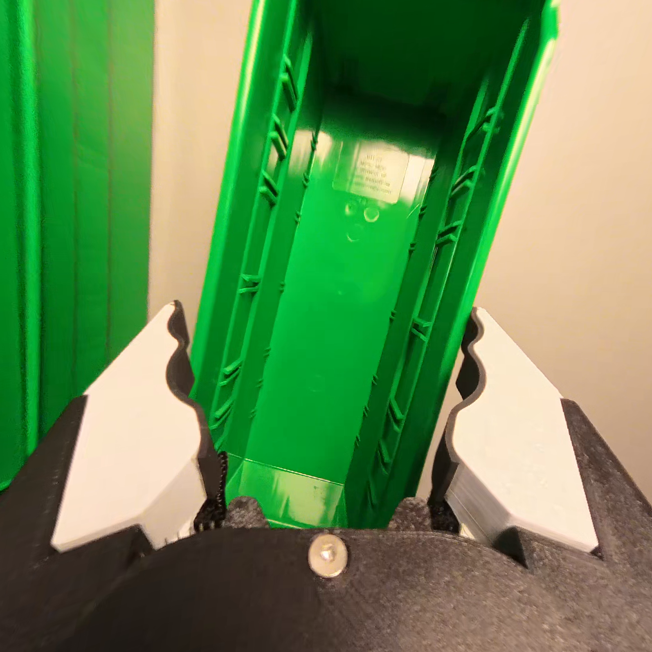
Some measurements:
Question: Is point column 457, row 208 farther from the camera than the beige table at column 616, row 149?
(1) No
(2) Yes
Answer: 1

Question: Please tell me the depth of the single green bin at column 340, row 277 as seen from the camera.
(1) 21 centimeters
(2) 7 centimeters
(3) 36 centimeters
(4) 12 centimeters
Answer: 1

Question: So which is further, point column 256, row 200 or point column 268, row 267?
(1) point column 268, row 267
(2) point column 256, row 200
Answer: 1

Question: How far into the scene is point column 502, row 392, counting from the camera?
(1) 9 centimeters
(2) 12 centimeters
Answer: 1

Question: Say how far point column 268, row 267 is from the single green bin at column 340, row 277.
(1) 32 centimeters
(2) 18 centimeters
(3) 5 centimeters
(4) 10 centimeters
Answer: 3

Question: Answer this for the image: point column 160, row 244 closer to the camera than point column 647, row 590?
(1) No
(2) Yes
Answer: 1

